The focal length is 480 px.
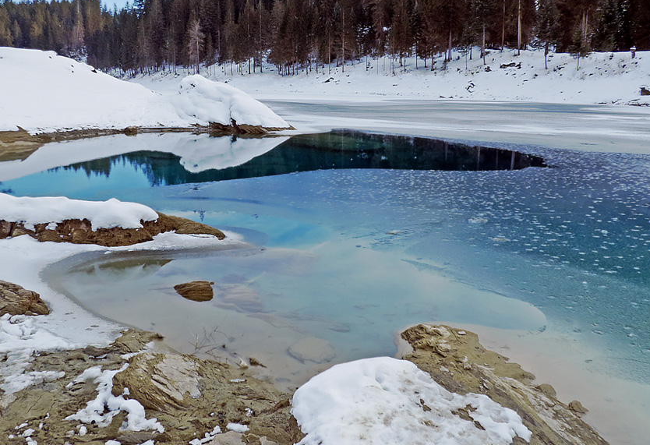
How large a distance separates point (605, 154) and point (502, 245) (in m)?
10.1

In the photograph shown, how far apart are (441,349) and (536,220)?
5256 millimetres

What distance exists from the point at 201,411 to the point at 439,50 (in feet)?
203

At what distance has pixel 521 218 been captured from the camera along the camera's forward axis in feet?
29.6

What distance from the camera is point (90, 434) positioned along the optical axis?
2.90 meters

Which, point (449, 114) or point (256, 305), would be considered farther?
point (449, 114)

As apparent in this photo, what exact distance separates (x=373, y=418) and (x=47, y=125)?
869 inches

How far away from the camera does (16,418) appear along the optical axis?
9.82ft

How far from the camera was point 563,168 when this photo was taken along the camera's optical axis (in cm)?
1347

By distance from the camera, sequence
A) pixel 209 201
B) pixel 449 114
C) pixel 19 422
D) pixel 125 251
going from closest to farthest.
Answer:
pixel 19 422
pixel 125 251
pixel 209 201
pixel 449 114

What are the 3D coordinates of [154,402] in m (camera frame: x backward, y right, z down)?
(-3.29, -1.19, 1.26)

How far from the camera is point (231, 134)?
23352mm

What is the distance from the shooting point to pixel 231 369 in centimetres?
407

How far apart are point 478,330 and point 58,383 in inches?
156

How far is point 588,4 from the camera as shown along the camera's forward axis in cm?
4794

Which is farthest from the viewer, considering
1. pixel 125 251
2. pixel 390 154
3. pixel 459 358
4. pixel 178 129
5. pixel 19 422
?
pixel 178 129

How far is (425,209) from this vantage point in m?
9.79

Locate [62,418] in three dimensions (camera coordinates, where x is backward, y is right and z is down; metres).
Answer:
(-3.03, -1.71, 1.28)

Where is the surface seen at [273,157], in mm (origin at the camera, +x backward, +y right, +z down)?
(-16835, -1865, -2325)

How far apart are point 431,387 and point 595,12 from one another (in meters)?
53.2

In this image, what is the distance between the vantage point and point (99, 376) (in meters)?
3.57

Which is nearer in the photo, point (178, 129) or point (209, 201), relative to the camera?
point (209, 201)

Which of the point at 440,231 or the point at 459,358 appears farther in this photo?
the point at 440,231
